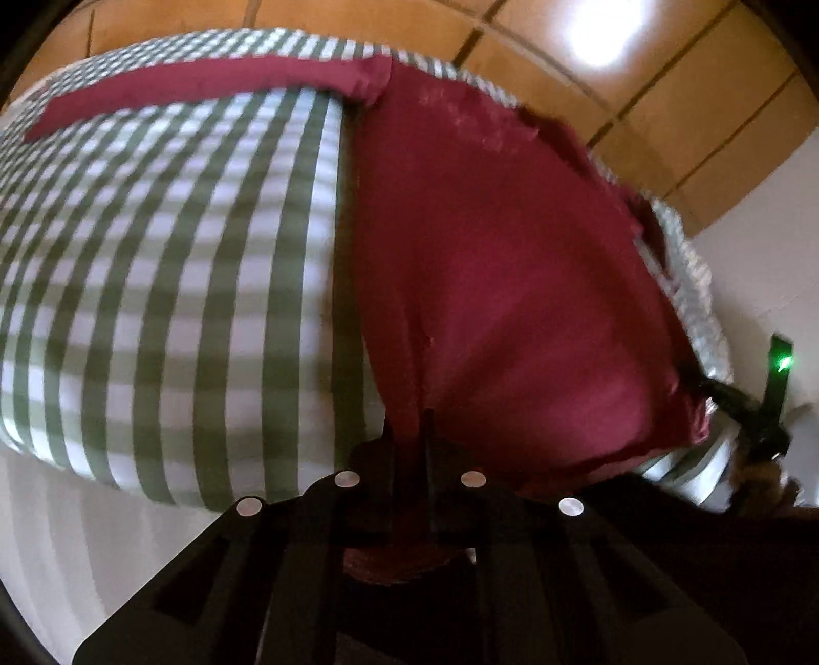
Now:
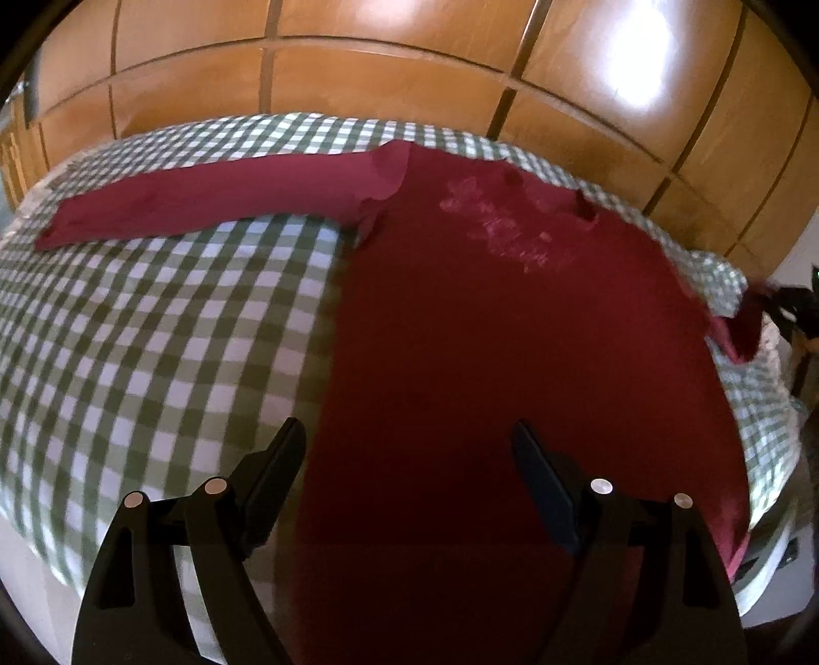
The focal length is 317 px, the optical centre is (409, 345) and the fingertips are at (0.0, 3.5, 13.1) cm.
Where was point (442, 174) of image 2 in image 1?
[417, 82]
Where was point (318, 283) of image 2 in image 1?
[335, 135]
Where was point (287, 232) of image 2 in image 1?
[301, 104]
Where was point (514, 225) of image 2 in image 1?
[475, 123]
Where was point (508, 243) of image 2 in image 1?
[471, 133]
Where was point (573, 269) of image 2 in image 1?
[520, 158]
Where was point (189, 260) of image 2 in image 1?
[212, 118]
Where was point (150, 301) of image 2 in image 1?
[177, 144]
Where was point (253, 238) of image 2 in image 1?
[271, 105]
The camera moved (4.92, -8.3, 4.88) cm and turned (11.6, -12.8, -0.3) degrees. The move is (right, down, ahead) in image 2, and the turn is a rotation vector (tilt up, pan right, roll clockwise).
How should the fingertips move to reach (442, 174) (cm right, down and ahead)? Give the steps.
Match in image 1: (417, 82)
Lens distortion: large, but it has little effect on this depth
Corrected for the turn = (417, 82) rotated by (-11.6, 12.8, 0.3) degrees = (485, 171)
Parallax in x = 485 - 442 = 43 px
Pixels from centre = 485 - 409 = 76 px
Depth = (focal length * move right - pixels from centre * move ahead) / parallax = (317 * 4.92 - 76 * 4.88) / 43 = (1559.64 - 370.88) / 43 = 1188.76 / 43 = 27.6 cm
Right of the camera ≈ 3.3 cm
Down from the camera ≈ -16.7 cm
Offset = (right, down, depth) - fingertips = (3.3, -16.7, 27.6) - (0.0, 3.5, 13.1) = (3.3, -20.2, 14.5) cm
Between the fingers? no
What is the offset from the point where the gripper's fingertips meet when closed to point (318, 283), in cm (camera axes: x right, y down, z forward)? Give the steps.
Match in image 1: (335, 135)
Lens distortion: too large to triangulate
Depth by eye ≈ 20.2 cm
Right of the camera ≈ -6.1 cm
Down from the camera ≈ -4.1 cm
Offset = (right, down, depth) - fingertips = (-6.1, -4.1, 20.2) - (0.0, 3.5, 13.1) = (-6.1, -7.6, 7.1) cm
Between the fingers? no
